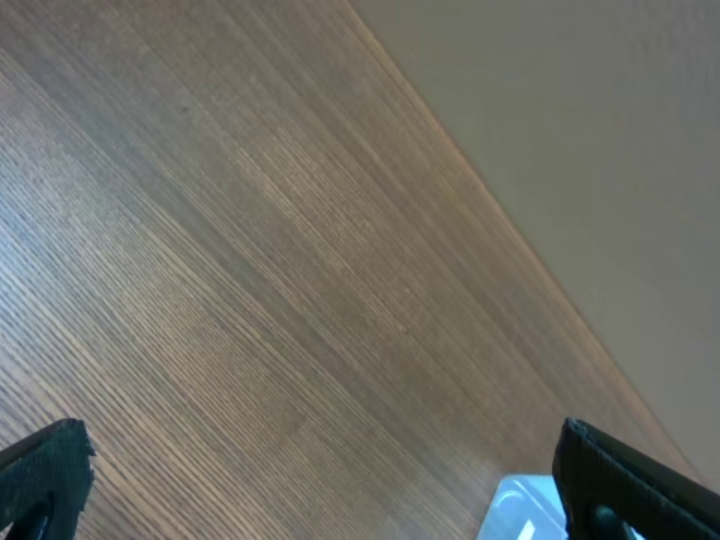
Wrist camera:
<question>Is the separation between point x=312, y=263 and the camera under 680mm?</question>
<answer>Yes.</answer>
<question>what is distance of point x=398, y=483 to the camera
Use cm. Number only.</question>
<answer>31.9</answer>
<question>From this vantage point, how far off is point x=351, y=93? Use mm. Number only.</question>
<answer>400</answer>
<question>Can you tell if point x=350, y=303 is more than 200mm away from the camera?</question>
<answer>Yes.</answer>
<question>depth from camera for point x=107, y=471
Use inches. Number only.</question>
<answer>8.9</answer>
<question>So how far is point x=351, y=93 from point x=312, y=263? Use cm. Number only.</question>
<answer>15.8</answer>
